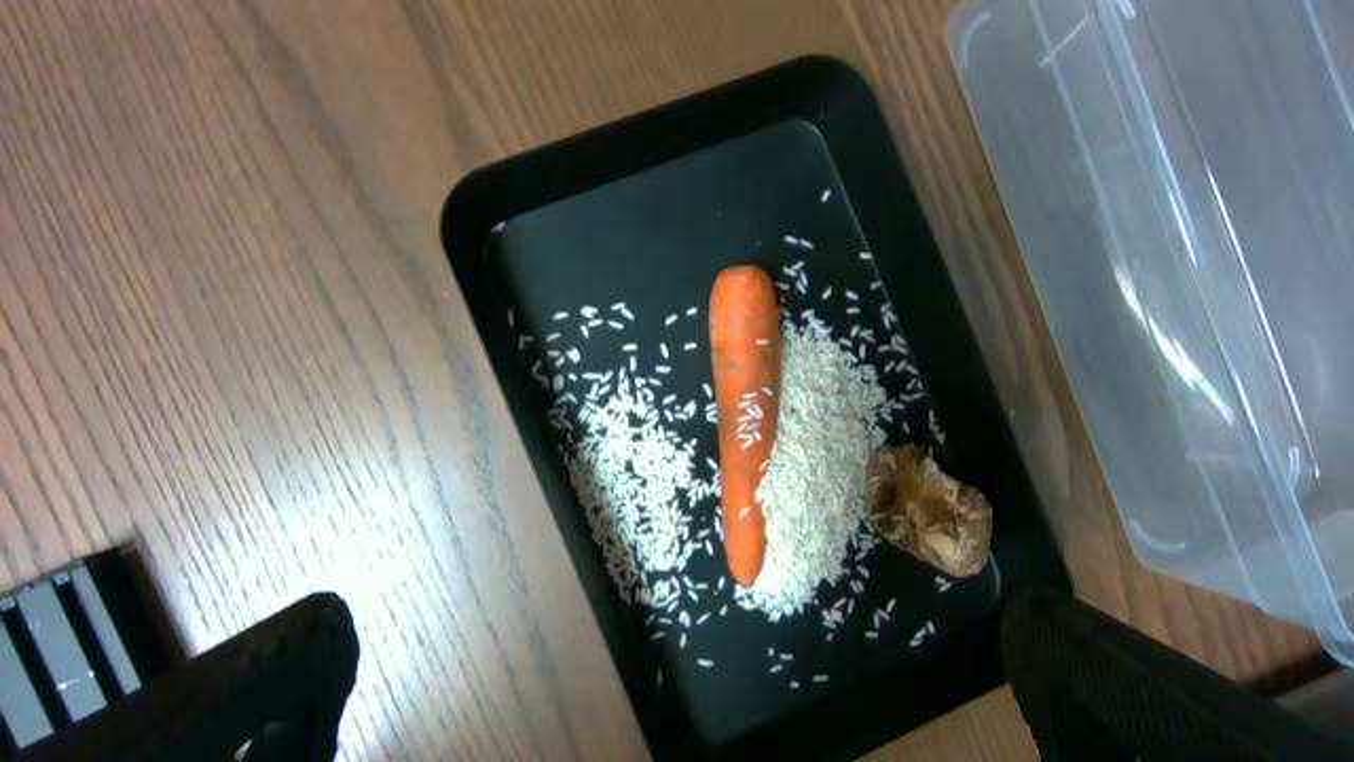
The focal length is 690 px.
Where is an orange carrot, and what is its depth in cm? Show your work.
Pixel: (741, 413)
Edge pixels: (744, 265), (744, 585)
Apparent size = 585 - 265 = 320 px
Actual size ~ 13.7 cm
Distance = focal length * actual size / apparent size = 690 * 13.7 / 320 = 29.5 cm
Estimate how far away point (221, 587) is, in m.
0.282
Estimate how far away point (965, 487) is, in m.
0.301
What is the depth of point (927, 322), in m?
0.308
